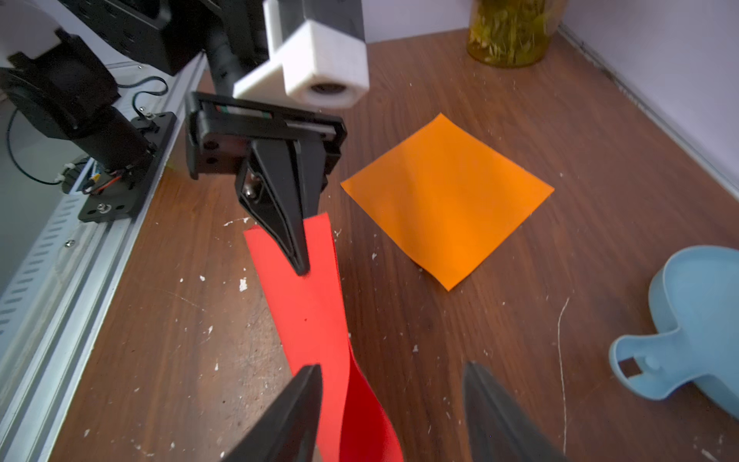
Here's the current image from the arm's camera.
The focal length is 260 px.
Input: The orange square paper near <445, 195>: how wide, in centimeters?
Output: around 19.1 centimeters
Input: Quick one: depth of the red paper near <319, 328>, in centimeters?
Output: around 15.4 centimeters
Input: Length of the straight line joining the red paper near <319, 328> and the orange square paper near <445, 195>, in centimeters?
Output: around 23.2 centimeters
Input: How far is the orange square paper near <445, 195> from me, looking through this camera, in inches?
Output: around 12.9 inches
